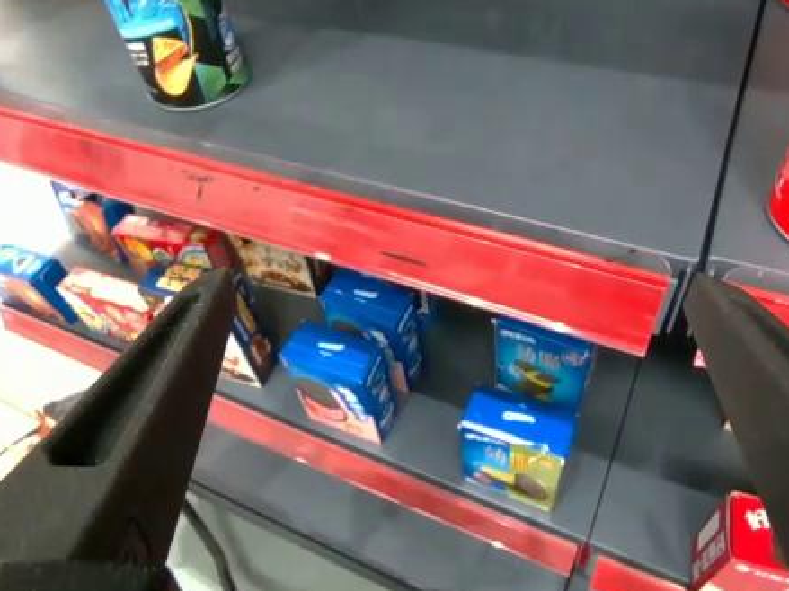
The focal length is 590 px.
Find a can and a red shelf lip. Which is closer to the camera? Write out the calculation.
Can: at (177, 29), depth ~ 33.2 cm
Red shelf lip: at (516, 536), depth ~ 61.8 cm
Depths: 33.2 < 61.8
Answer: can
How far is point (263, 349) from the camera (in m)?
0.738
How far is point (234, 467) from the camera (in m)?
1.099
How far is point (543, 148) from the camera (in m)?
0.310
